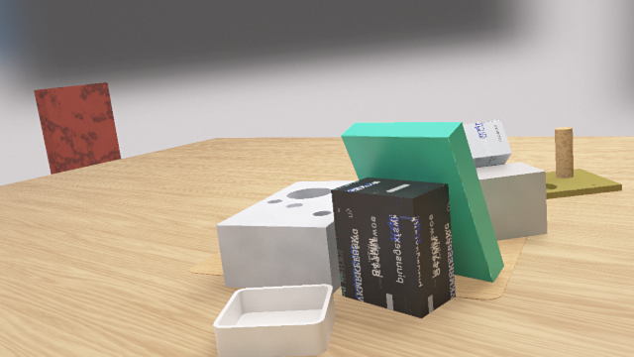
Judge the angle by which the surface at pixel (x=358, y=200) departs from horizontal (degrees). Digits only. 90
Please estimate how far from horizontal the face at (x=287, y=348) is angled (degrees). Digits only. 90
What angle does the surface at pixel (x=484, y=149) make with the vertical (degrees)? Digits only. 38
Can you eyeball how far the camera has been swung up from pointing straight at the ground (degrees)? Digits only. 79
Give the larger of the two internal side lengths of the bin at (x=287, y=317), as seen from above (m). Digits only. 0.076
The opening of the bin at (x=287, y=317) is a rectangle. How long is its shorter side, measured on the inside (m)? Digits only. 0.066
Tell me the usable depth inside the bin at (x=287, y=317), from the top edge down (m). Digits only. 0.021
